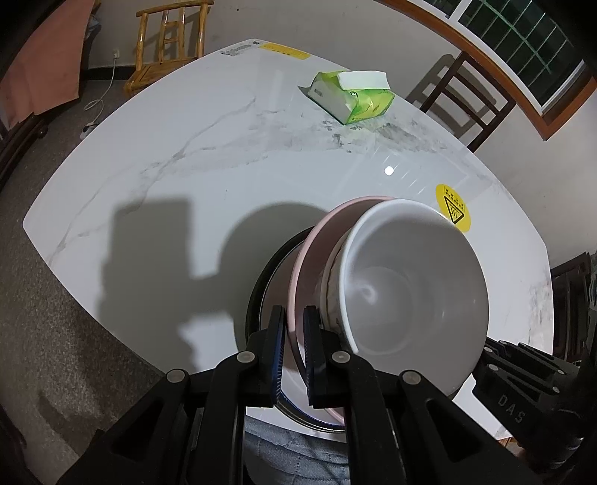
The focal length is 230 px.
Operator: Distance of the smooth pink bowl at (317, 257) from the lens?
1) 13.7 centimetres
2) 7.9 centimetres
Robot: 1
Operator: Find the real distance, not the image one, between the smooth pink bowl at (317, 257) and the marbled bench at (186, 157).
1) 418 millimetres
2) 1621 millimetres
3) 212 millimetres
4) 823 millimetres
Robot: 3
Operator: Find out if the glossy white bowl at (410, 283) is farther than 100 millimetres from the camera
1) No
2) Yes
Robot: 2
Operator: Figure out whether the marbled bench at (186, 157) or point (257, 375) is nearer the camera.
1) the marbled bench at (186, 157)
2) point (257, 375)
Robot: 2
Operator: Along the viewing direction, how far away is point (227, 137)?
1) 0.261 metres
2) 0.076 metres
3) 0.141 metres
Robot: 1
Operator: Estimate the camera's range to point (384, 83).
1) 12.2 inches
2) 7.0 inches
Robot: 1
